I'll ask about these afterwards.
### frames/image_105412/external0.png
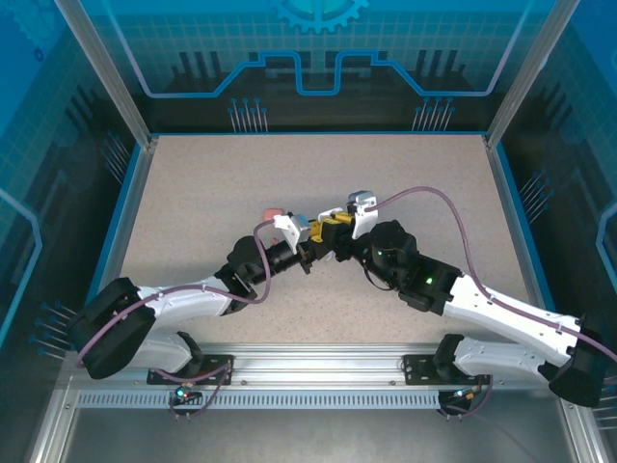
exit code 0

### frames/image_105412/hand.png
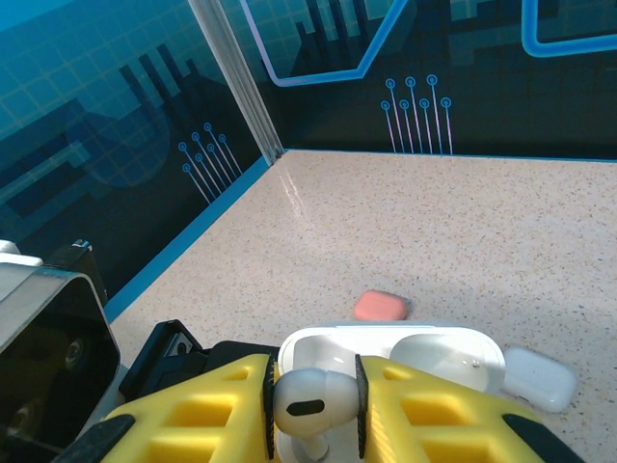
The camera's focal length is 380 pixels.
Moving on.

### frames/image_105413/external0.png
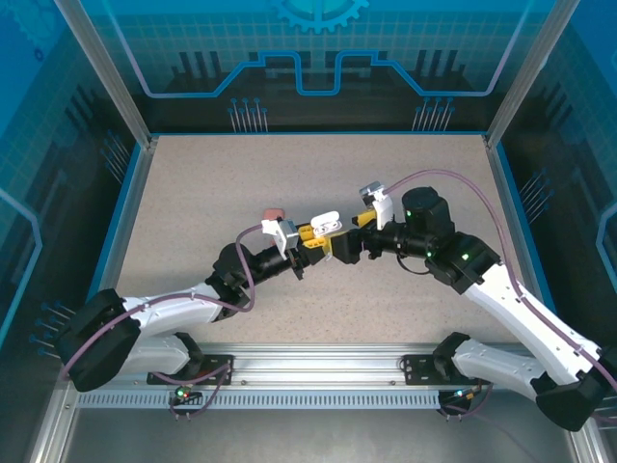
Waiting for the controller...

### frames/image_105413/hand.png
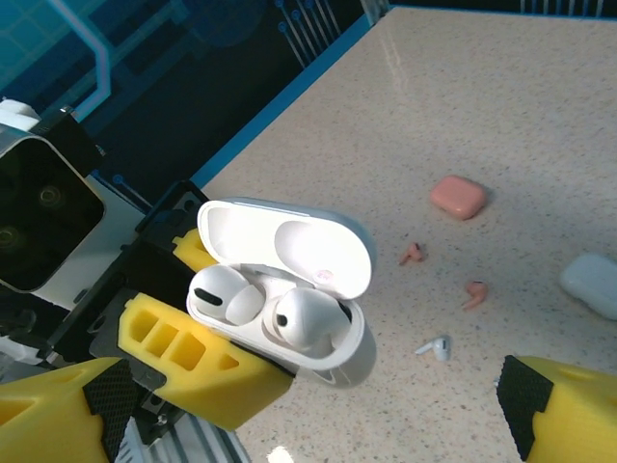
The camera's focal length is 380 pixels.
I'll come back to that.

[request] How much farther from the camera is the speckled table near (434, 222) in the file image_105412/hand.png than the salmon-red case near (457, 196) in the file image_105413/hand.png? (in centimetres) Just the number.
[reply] 10.8
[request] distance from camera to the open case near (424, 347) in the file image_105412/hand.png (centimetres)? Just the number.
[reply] 9.9
